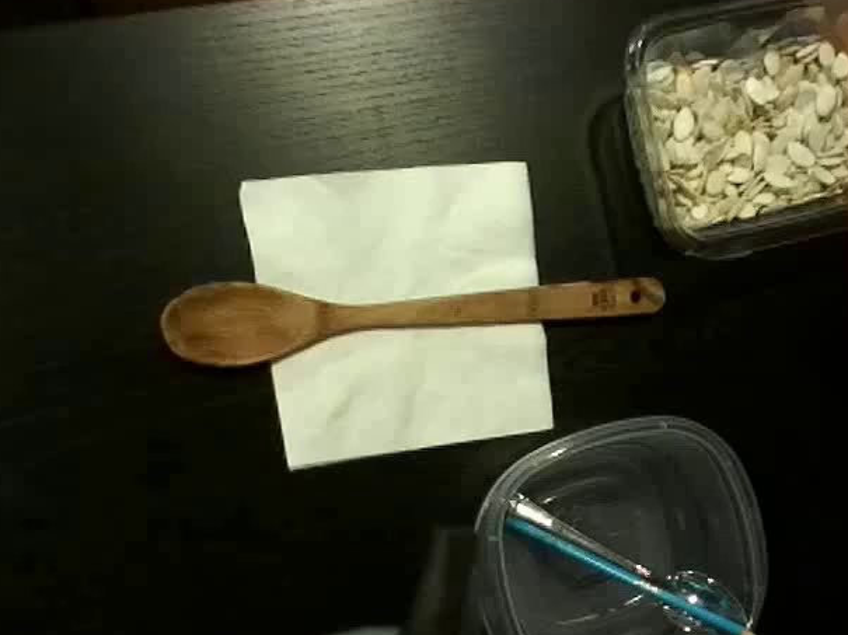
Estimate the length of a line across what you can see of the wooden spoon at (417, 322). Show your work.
True span ≈ 24.7 cm
Edge pixels: (160, 326), (582, 320)
Apparent span = √((582 − 160)² + (326 − 320)²) = 422 px
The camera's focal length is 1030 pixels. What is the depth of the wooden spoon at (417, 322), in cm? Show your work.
Depth = focal length × true span ÷ apparent span = 1030 × 24.7 ÷ 422 = 60.3 cm
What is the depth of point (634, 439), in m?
0.581
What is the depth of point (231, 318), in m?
0.579
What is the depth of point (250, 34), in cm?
57.9
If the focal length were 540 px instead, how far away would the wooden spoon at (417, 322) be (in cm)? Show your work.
Depth = focal length × true span ÷ apparent span = 540 × 24.7 ÷ 422 = 31.6 cm
